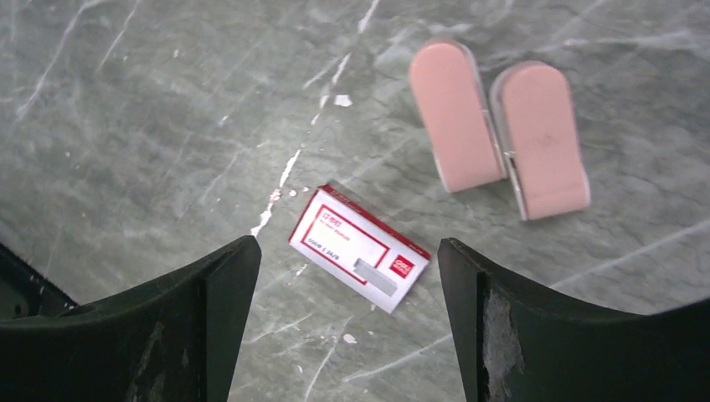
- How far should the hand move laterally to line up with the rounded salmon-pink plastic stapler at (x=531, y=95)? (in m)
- 0.065 m to the right
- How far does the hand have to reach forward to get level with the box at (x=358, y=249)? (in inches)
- approximately 0.9 in
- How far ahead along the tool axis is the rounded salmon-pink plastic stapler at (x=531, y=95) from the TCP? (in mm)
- approximately 28 mm
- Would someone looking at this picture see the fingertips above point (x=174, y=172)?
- no
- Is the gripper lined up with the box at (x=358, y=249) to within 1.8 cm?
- no
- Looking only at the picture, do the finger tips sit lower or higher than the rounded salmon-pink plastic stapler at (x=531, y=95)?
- lower
